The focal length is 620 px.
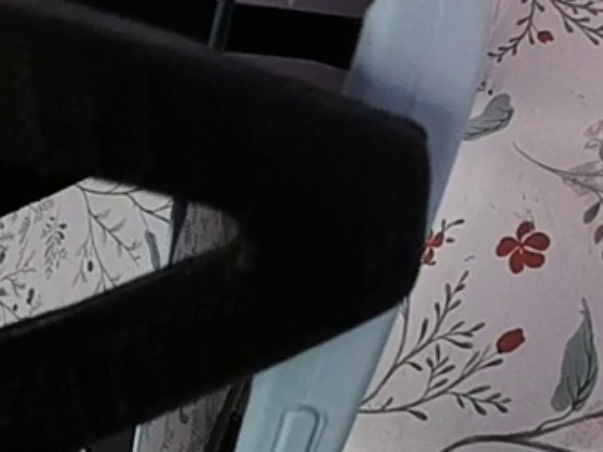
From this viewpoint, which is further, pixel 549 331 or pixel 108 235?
pixel 108 235

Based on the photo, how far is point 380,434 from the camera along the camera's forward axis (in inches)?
7.70

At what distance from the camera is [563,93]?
0.191 meters

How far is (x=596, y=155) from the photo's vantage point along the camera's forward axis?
0.177m

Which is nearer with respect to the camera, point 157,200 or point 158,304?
point 158,304

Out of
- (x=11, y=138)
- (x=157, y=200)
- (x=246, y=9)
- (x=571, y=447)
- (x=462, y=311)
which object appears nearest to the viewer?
(x=11, y=138)

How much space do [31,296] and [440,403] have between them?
0.311m

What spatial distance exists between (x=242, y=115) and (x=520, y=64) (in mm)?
189

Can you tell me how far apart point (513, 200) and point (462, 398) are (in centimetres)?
6.5

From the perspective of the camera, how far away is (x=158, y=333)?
47 mm

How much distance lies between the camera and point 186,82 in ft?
0.131

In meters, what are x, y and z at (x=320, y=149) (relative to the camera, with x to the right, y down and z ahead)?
(0.001, -0.006, 0.045)

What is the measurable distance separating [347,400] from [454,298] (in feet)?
0.457

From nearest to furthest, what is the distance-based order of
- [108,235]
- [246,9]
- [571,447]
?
[246,9] → [571,447] → [108,235]

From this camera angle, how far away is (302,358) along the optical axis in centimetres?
6.1

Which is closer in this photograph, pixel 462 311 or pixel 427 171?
pixel 427 171

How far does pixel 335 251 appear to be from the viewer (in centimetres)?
4.9

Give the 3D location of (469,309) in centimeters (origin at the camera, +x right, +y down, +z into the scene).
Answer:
(5.3, 2.6, 19.1)

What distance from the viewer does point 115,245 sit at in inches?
13.41

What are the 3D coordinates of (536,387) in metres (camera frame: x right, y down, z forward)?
(0.069, 0.046, 0.168)

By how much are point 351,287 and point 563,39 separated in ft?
0.601

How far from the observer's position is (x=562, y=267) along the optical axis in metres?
0.175
